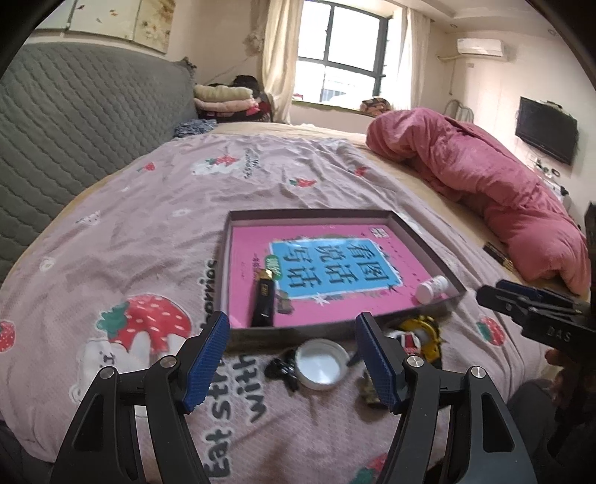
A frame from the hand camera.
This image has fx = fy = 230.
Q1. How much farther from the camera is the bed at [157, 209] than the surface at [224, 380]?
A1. ~214mm

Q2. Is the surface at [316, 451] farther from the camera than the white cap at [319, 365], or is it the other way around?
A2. The white cap at [319, 365]

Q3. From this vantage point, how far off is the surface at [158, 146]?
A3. ~917mm

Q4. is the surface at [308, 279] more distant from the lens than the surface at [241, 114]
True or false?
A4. False

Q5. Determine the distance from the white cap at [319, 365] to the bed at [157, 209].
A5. ~399mm

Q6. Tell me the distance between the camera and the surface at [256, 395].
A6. ~169mm

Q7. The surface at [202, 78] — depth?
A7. ~1794mm

